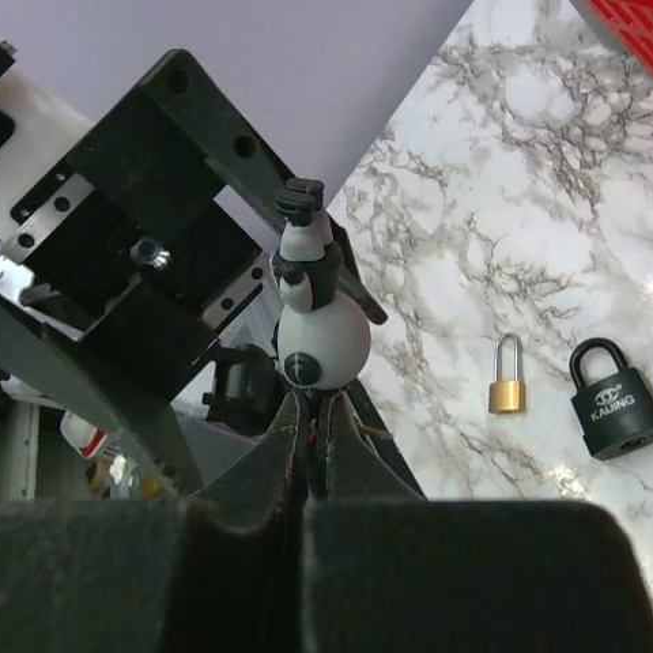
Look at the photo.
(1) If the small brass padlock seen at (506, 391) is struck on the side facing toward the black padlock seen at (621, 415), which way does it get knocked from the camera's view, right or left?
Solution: left
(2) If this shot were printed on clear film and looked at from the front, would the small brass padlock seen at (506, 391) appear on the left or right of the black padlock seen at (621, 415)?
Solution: left
